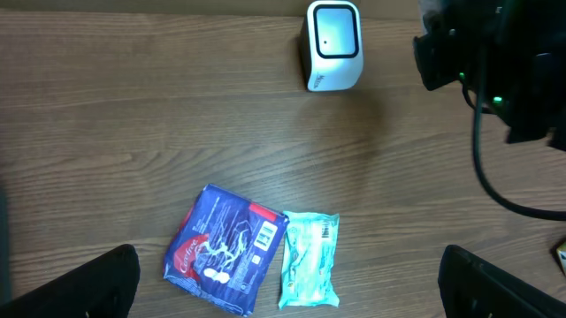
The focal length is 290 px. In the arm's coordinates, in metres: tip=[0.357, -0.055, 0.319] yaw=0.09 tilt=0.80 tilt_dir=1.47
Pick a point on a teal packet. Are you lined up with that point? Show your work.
Teal packet: pixel (311, 237)
Where the gripper would land if lowered vertically: (240, 258)
Gap right in the picture: about 0.098 m
Gap up in the picture: about 0.027 m
Picture right, in the arm's axes = (cos(yaw), sin(yaw)) = (cos(0.09), sin(0.09)) = (0.996, 0.090)
Picture up, in the arm's axes = (-sin(yaw), cos(yaw)) = (-0.090, 0.996)
Move = gap right * picture right + gap up * picture up = 0.098 * (0.996, 0.090) + 0.027 * (-0.090, 0.996) = (0.095, 0.036) m
Goal = tip + move = (0.357, -0.055) + (0.095, 0.036) = (0.452, -0.019) m
Distance to move = sqrt(0.095^2 + 0.036^2) = 0.102 m
Lined up (within 0.02 m)? 0.102 >= 0.02, so no
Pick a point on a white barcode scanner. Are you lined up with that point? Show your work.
White barcode scanner: pixel (331, 32)
Where the gripper would land if lowered vertically: (240, 258)
Gap right in the picture: about 0.122 m
Gap up in the picture: about 0.335 m
Picture right, in the arm's axes = (cos(yaw), sin(yaw)) = (cos(0.09), sin(0.09)) = (0.996, 0.090)
Picture up, in the arm's axes = (-sin(yaw), cos(yaw)) = (-0.090, 0.996)
Move = gap right * picture right + gap up * picture up = 0.122 * (0.996, 0.090) + 0.335 * (-0.090, 0.996) = (0.091, 0.345) m
Goal = tip + move = (0.357, -0.055) + (0.091, 0.345) = (0.448, 0.290) m
Distance to move = sqrt(0.091^2 + 0.345^2) = 0.357 m
Lined up (within 0.02 m)? 0.357 >= 0.02, so no
